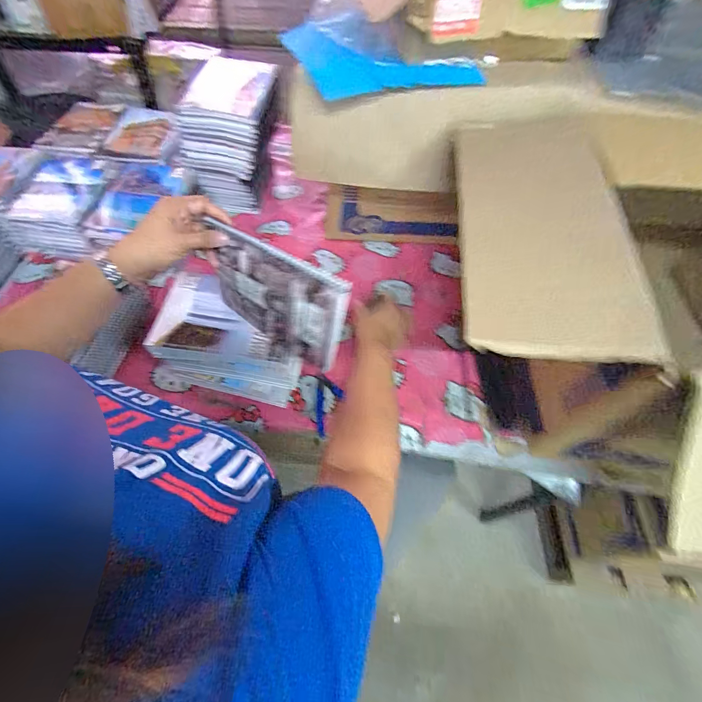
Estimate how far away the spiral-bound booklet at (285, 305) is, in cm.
46.2
